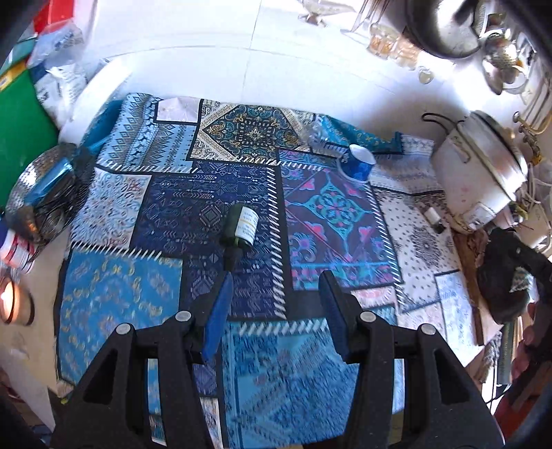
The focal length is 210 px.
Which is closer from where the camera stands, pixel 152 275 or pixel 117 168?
pixel 152 275

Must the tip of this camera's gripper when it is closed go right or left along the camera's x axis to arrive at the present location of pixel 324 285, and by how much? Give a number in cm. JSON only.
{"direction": "right", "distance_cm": 2.5}

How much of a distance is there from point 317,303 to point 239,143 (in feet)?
0.964

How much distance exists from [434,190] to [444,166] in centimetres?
6.5

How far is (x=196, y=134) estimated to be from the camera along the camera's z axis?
34.8cm

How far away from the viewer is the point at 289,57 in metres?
0.285

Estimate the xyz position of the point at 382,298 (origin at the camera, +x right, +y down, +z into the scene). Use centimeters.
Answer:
(15.0, 10.7, 26.2)

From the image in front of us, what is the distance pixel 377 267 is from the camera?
289 mm

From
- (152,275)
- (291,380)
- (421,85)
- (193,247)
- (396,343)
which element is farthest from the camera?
(421,85)

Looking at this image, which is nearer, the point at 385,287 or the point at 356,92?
the point at 385,287

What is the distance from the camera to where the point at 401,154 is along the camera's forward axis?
0.392 metres

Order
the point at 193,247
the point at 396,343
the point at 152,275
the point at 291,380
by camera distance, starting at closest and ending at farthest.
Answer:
the point at 396,343 < the point at 291,380 < the point at 152,275 < the point at 193,247

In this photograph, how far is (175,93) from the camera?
31.3 cm

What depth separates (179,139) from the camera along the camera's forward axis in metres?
0.335

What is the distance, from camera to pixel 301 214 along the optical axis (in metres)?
0.307

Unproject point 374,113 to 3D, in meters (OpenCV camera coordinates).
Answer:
(0.211, -0.238, 0.380)

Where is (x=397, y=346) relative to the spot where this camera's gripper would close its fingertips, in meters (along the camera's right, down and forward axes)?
(0.047, 0.013, -0.068)

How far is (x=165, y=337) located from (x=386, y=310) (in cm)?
28.7

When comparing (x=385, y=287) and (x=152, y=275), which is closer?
(x=152, y=275)

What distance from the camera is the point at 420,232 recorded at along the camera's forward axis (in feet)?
1.165

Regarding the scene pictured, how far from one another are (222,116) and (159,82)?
0.486 ft

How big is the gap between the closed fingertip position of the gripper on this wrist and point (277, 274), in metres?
0.122

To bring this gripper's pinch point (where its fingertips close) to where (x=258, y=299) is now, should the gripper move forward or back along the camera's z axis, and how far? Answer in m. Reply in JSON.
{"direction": "forward", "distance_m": 0.098}

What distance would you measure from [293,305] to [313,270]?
0.174 ft

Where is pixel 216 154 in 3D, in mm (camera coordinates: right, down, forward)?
(-100, -114, 333)

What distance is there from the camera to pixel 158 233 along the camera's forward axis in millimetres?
239

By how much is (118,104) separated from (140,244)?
10.65 inches
